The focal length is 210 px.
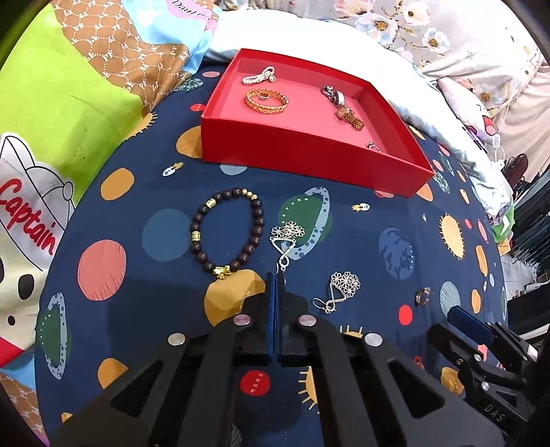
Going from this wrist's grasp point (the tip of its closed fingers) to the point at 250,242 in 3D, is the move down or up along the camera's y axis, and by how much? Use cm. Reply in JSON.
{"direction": "up", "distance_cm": 2.1}

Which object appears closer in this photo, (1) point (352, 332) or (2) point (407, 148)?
(1) point (352, 332)

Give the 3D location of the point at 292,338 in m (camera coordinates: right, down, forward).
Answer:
(0.007, 0.044, 0.073)

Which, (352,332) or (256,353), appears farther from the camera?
(352,332)

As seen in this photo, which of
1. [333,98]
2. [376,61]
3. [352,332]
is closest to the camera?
[352,332]

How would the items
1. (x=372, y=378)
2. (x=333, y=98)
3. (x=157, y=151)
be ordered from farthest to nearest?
(x=333, y=98), (x=157, y=151), (x=372, y=378)

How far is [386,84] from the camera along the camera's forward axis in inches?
14.79

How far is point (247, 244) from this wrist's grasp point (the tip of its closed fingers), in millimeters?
34

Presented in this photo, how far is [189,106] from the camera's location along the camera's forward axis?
22.5cm

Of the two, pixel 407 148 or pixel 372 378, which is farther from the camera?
pixel 407 148

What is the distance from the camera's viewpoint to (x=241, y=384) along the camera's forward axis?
0.105m

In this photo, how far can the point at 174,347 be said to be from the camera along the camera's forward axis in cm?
6.1

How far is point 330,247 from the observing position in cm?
16.8

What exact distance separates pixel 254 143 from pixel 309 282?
4.61 inches

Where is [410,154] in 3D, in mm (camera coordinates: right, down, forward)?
(173, -88, 221)

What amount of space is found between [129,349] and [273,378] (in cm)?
9.8

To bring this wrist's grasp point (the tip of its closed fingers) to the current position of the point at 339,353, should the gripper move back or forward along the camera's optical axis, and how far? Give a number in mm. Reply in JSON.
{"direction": "back", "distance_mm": 72}

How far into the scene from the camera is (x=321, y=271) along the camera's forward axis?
157 millimetres

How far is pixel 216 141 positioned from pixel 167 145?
67 millimetres

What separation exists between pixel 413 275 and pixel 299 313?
6.15 inches

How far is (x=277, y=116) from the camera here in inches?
9.56

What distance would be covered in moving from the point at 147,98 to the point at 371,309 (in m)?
0.339

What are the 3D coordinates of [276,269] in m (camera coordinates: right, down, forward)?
(0.001, 0.033, 0.150)

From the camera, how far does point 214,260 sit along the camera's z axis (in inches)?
5.61

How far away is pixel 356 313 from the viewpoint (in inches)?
5.76

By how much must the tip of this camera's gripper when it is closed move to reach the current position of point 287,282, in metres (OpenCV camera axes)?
(0.009, 0.007, 0.017)

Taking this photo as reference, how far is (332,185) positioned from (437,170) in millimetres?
270
